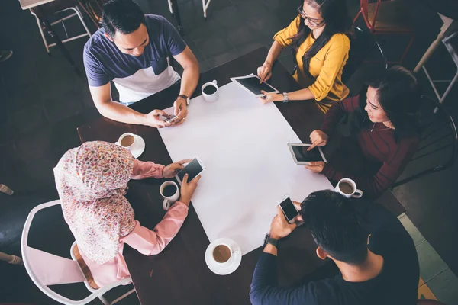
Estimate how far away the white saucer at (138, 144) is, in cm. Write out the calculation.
Edges: (138, 135), (136, 158)
True span: about 12.3 cm
Span in the image = sqrt((138 - 136)^2 + (158 - 135)^2) = 23 px
Focal length: about 300 px
Depth = focal length * true span / span in the image = 300 * 12.3 / 23 = 160.4 cm
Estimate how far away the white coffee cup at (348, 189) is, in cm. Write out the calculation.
Edges: (338, 182), (362, 195)
True span: about 13.1 cm
Span in the image = sqrt((362 - 338)^2 + (195 - 182)^2) = 27 px
Depth = focal length * true span / span in the image = 300 * 13.1 / 27 = 145.6 cm
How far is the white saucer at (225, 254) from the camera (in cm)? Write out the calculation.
Edges: (223, 237), (223, 275)
True span: about 16.1 cm
Span in the image = 275 - 237 = 38 px
Depth = focal length * true span / span in the image = 300 * 16.1 / 38 = 127.1 cm
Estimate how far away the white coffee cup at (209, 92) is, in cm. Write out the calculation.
Edges: (213, 80), (212, 102)
True span: about 12.5 cm
Span in the image = sqrt((213 - 212)^2 + (102 - 80)^2) = 22 px
Depth = focal length * true span / span in the image = 300 * 12.5 / 22 = 170.5 cm
